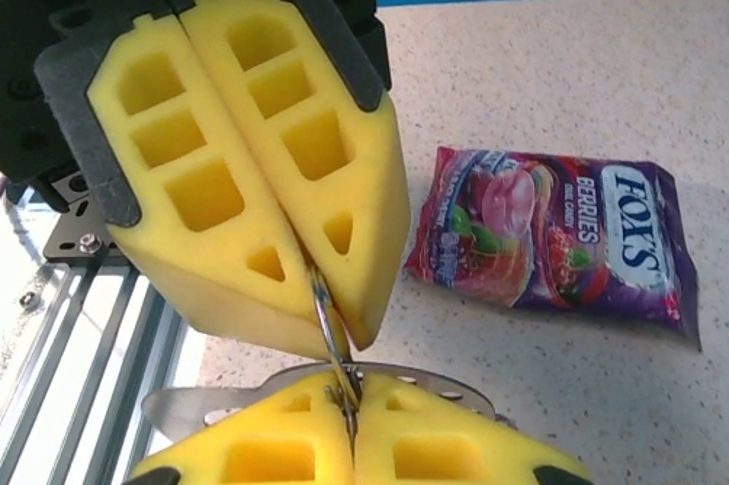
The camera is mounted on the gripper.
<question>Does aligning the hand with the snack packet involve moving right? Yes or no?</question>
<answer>yes</answer>
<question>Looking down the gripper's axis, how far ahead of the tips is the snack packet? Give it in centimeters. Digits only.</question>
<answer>22.9</answer>
